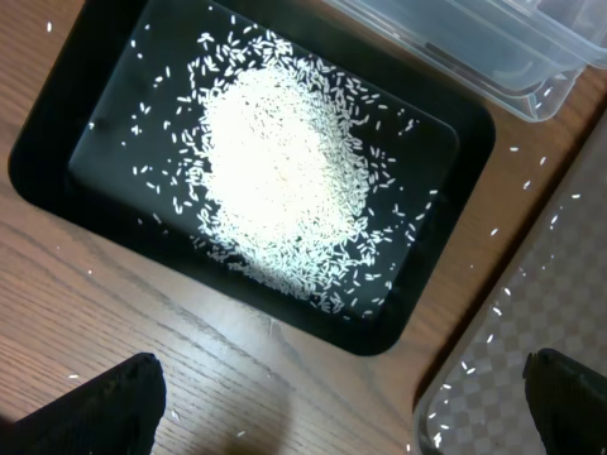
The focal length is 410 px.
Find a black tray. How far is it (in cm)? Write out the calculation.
Pixel: (70, 164)
Edges: (61, 54), (448, 235)
Span in pixels = sqrt((448 - 61)**2 + (235 - 54)**2) = 427 px
Physical span ~ 27.9 cm
Distance from the camera = focal length * physical span / span in pixels = 410 * 27.9 / 427 = 26.8 cm
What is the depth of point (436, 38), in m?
0.29
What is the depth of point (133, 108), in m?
0.29
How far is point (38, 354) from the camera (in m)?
0.29
